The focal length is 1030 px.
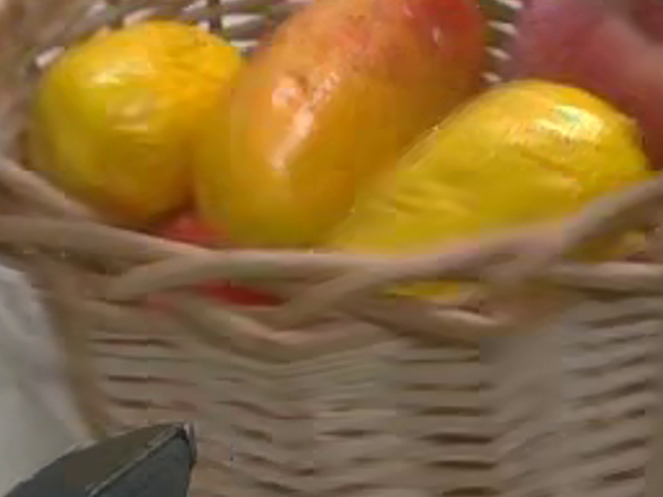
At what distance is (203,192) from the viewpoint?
0.834ft

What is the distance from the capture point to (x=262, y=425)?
179mm

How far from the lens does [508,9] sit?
1.031 feet

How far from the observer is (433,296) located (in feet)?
0.514

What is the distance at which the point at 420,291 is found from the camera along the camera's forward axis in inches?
6.11

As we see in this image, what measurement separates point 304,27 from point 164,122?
1.67 inches

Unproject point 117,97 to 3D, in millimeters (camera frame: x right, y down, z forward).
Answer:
(-53, -37, 265)

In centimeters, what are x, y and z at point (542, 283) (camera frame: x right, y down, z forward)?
(3.3, 0.6, 15.8)

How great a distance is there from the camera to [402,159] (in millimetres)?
241

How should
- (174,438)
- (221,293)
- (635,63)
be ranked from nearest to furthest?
1. (174,438)
2. (221,293)
3. (635,63)

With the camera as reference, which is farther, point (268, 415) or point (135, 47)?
point (135, 47)

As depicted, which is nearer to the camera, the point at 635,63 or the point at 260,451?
the point at 260,451

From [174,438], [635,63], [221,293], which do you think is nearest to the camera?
[174,438]

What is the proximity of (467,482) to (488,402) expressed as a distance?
21 mm

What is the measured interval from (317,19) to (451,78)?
37 millimetres

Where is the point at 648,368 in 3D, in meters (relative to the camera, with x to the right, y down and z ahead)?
(0.058, 0.022, 0.183)

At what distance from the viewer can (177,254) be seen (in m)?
0.161

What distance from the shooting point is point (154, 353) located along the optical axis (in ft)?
0.569

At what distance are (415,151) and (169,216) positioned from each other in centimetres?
7.2

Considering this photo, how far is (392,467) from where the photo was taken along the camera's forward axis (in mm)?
180

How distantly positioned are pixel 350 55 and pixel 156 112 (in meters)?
0.051

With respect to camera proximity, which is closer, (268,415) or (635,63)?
(268,415)

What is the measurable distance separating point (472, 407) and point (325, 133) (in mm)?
95
